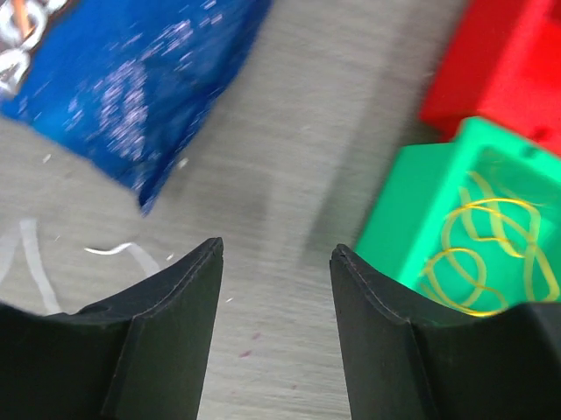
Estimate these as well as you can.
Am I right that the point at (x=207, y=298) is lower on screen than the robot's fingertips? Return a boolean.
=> true
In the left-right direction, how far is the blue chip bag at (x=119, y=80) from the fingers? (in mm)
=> left by 81
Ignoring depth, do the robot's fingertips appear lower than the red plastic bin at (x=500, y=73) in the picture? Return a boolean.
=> true
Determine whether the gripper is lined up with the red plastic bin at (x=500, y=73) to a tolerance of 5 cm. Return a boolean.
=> false
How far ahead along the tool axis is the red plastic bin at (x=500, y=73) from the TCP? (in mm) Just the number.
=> 66
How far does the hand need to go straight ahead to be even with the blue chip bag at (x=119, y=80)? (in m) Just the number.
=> 0.081
